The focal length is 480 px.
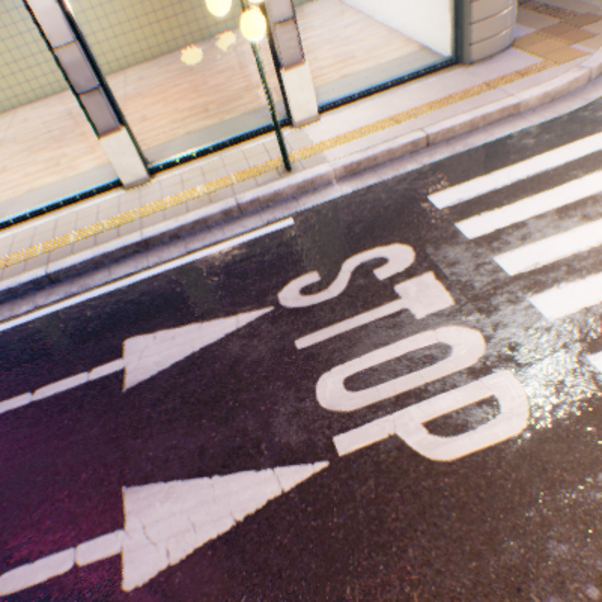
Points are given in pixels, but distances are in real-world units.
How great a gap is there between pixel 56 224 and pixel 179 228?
2384 millimetres

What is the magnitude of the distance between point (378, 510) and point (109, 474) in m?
2.41

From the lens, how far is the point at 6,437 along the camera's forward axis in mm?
4807

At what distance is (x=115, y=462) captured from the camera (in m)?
4.21

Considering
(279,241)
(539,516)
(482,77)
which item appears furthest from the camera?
(482,77)

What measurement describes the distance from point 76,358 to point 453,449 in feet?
13.9

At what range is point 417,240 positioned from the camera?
220 inches

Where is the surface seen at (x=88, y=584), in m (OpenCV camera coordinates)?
(-1.60, 2.14, 3.38)

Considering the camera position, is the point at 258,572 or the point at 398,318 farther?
the point at 398,318

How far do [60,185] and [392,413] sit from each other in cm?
774

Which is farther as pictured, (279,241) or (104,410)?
(279,241)

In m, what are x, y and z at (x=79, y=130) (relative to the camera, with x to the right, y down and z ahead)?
(-4.82, -3.60, 11.23)

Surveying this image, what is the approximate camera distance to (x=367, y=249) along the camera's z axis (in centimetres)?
569

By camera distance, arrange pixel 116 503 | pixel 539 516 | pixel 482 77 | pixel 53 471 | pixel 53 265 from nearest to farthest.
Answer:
pixel 539 516 < pixel 116 503 < pixel 53 471 < pixel 53 265 < pixel 482 77

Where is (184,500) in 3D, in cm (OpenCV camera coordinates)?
(-95, 163, 374)

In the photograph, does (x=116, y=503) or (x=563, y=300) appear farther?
(x=563, y=300)

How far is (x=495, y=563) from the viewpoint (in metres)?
2.83

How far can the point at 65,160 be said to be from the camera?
393 inches

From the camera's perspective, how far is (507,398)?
373 centimetres

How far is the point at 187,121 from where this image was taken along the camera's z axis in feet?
32.4

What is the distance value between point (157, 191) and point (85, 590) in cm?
586

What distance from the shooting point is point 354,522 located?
325cm

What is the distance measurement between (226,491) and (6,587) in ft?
6.08
